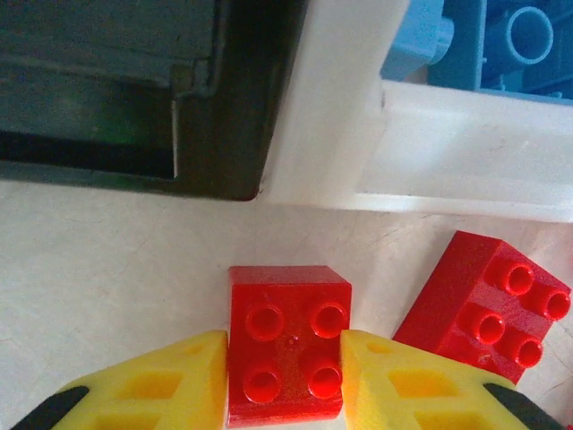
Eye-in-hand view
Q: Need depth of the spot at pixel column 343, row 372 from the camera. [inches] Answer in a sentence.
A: The spot at pixel column 343, row 372 sits about 3.4 inches away.
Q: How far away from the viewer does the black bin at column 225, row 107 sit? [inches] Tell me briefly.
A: Around 2.0 inches.
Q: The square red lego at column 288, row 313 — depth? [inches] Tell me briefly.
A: Approximately 3.5 inches.
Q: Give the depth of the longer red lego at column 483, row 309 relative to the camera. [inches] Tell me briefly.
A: Approximately 3.9 inches.
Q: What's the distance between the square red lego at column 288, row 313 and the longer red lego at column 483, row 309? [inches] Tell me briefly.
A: Approximately 2.2 inches.
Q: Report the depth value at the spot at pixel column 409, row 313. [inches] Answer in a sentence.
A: Its depth is about 4.6 inches.
